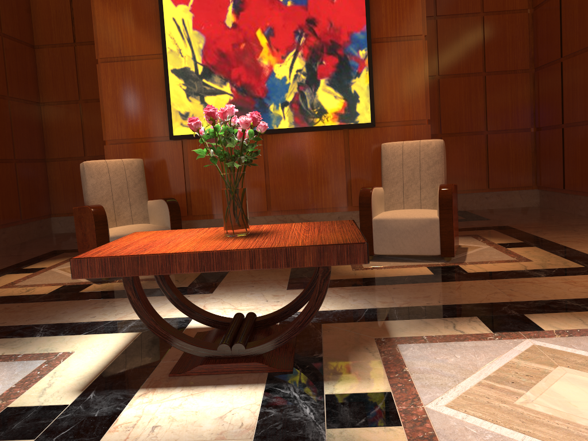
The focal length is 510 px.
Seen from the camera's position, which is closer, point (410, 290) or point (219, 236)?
point (219, 236)

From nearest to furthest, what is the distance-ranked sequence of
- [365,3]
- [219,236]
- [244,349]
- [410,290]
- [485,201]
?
[244,349], [219,236], [410,290], [365,3], [485,201]

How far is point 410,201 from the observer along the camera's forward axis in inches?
173

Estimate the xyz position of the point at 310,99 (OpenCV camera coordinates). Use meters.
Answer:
(0.16, -0.96, 4.87)

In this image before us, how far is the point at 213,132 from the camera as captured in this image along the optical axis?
2.20 m

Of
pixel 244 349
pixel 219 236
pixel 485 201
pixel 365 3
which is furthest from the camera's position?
pixel 485 201

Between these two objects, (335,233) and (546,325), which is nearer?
(335,233)

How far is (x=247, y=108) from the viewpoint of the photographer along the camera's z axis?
193 inches

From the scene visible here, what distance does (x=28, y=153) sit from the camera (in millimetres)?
6889

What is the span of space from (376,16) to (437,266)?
8.17 ft

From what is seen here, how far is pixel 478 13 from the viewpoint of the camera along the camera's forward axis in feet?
22.7

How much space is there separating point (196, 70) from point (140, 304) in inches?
128

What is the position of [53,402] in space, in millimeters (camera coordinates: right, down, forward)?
(-918, 772, 1943)

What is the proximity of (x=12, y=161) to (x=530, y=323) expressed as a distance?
251 inches

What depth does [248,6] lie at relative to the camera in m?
4.82

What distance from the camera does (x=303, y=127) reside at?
4.89 meters

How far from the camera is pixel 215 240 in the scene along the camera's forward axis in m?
2.23

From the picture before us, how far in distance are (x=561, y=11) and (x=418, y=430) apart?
608cm

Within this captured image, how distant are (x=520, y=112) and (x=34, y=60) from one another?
682 centimetres

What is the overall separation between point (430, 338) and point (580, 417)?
0.80m

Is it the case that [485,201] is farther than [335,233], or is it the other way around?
[485,201]

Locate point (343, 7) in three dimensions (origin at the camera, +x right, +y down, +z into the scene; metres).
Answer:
(0.46, -1.81, 4.79)

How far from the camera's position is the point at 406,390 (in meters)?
1.86
